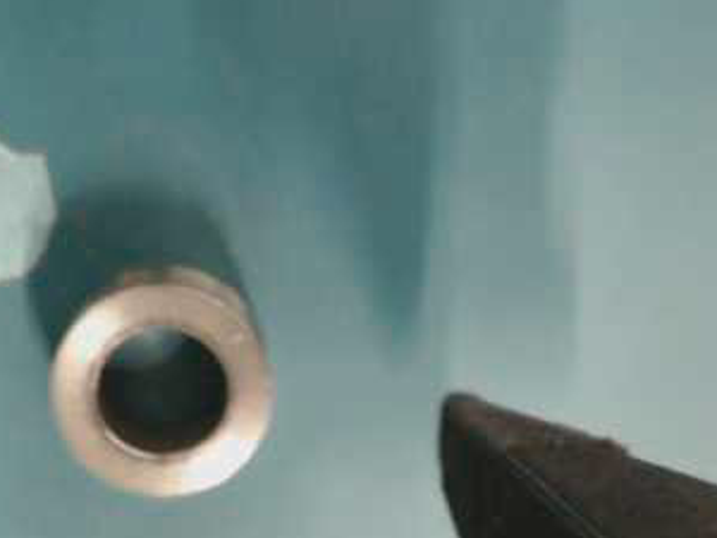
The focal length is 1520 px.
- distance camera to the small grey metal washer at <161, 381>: 17.8 cm.
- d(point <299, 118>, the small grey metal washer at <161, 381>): 3.5 cm.
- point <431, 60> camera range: 17.1 cm.
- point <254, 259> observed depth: 17.5 cm.
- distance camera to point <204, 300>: 16.8 cm.
